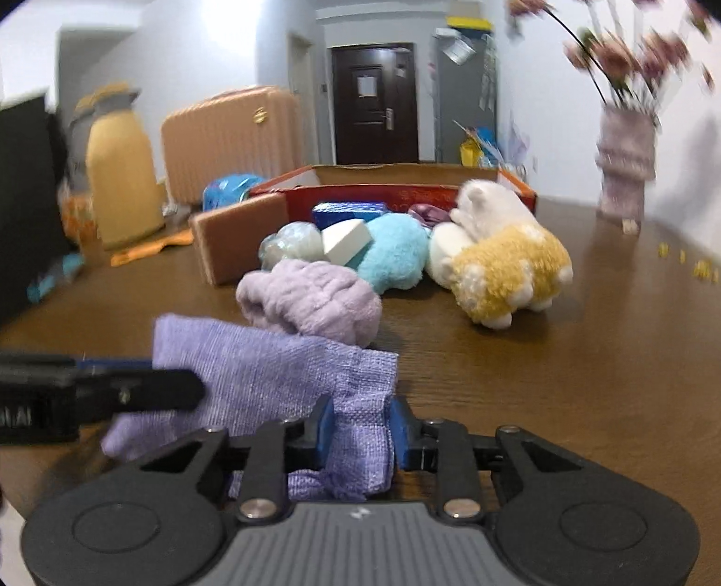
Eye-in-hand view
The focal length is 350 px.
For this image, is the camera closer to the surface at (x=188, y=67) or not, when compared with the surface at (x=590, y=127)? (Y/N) N
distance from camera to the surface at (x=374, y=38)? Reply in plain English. 12.5 feet or so.
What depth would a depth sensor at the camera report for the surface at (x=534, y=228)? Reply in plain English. It's roughly 0.8 feet from the lens.
